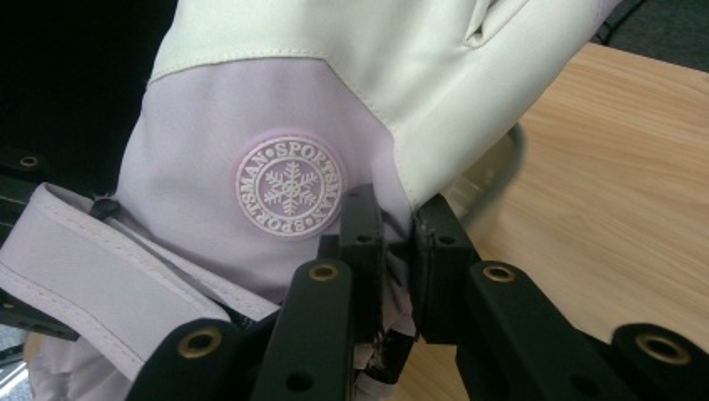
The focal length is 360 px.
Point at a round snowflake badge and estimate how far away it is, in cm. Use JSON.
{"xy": [288, 184], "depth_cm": 8.6}
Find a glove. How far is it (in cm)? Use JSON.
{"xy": [276, 126], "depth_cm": 8.4}
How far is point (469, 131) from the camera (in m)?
0.082
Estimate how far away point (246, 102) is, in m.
0.083
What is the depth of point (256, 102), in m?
0.083
